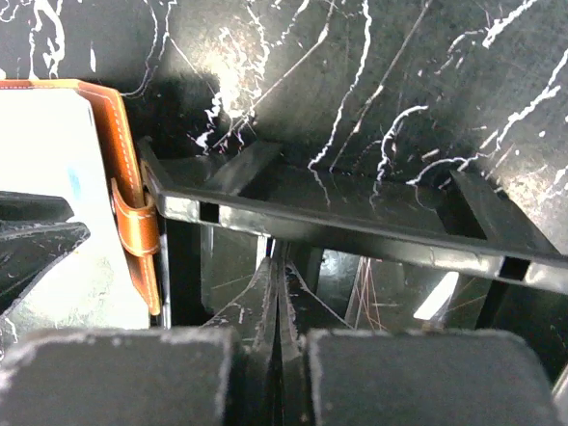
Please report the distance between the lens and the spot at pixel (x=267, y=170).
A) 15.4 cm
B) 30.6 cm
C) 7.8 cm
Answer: A
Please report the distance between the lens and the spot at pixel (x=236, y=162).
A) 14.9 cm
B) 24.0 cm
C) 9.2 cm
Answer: A
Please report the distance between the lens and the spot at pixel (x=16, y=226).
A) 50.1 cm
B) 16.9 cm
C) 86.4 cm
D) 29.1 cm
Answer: B
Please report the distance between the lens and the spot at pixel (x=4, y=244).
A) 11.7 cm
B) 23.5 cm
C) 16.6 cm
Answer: C
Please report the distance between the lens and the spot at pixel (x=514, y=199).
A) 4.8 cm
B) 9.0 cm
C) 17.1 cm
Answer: C
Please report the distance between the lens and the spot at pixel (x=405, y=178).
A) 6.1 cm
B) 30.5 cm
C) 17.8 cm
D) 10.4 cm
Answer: C
